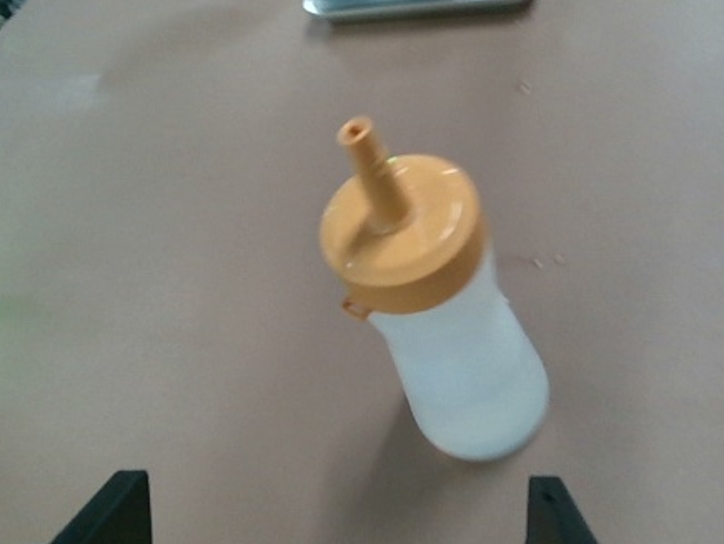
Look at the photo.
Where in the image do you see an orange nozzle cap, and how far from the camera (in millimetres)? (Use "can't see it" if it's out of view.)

400,225, 200 millimetres

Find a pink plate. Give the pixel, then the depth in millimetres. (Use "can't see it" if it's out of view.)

can't see it

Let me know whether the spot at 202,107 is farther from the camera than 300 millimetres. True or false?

true

